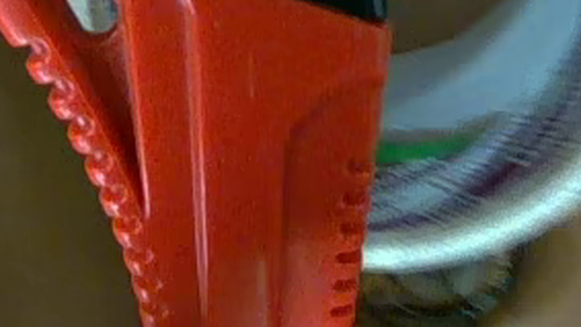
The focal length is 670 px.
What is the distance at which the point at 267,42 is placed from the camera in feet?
0.199

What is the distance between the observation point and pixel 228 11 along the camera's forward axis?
5.9 cm

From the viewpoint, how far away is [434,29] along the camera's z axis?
170 mm

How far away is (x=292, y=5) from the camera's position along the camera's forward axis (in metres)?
0.059

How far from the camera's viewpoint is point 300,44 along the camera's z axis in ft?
0.200

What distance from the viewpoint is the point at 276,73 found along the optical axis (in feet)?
0.203
